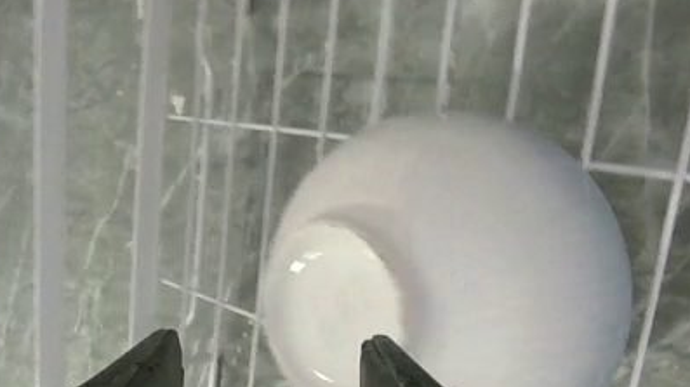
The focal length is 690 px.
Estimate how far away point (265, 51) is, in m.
0.350
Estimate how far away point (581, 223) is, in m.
0.180
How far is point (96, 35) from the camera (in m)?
0.456
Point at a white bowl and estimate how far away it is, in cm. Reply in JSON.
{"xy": [451, 235], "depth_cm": 17.2}
